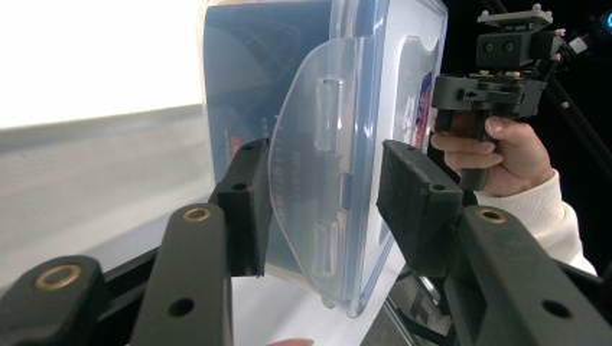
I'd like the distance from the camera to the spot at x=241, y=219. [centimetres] about 8.4 cm
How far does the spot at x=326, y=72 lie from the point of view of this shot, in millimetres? about 104 mm
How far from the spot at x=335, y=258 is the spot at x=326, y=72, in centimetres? about 7.5 cm
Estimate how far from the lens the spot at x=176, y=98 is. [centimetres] about 40.1 cm
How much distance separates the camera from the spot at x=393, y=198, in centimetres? about 10.1 cm
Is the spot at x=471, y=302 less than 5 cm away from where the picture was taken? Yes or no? no
